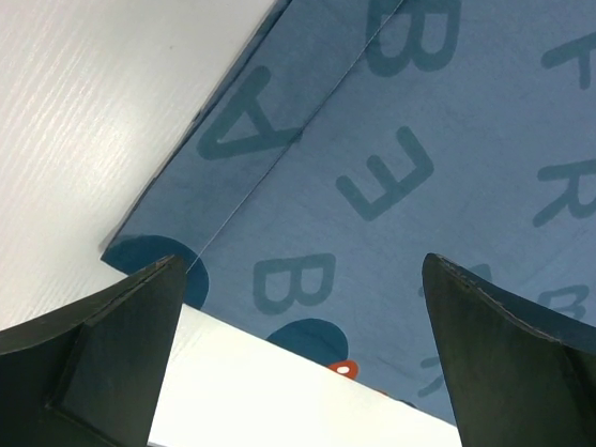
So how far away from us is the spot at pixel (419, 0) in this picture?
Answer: 22 centimeters.
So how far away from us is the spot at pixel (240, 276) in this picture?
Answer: 28 centimeters.
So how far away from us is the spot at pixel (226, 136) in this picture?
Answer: 24 centimeters.
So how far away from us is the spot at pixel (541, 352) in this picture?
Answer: 8 centimeters.
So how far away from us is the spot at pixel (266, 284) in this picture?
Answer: 29 centimeters.
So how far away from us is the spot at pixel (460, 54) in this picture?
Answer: 24 centimeters.
